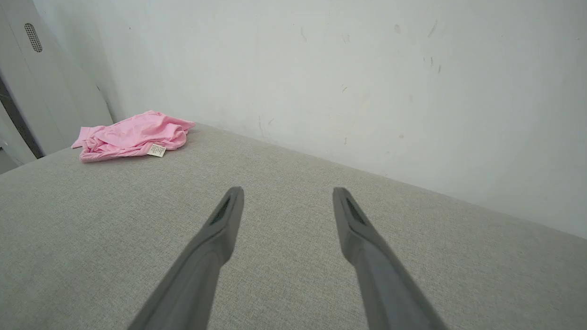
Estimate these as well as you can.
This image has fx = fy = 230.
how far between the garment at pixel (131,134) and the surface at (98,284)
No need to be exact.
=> Roughly 31 centimetres.
